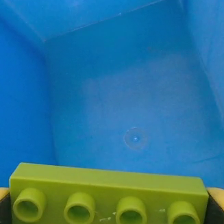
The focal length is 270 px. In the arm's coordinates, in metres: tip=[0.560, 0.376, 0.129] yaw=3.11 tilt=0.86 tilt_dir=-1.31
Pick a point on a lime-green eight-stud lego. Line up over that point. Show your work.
Lime-green eight-stud lego: pixel (107, 208)
Where the gripper would land: (107, 200)
Error right in the image: about 0.002 m
Error up in the image: about -0.003 m
Image right, in the arm's axes = (cos(yaw), sin(yaw)) = (cos(3.11), sin(3.11)) = (-1.000, 0.032)
Image up, in the arm's axes = (-sin(yaw), cos(yaw)) = (-0.032, -1.000)
Move = error right * image right + error up * image up = 0.002 * (-1.000, 0.032) + (-0.003) * (-0.032, -1.000) = (-0.002, 0.003) m
Target = tip + move = (0.560, 0.376) + (-0.002, 0.003) = (0.558, 0.379) m
Length of the move = sqrt((-0.002)^2 + 0.003^2) = 0.004 m
Lined up already (within 0.02 m)? 0.004 < 0.02, so yes
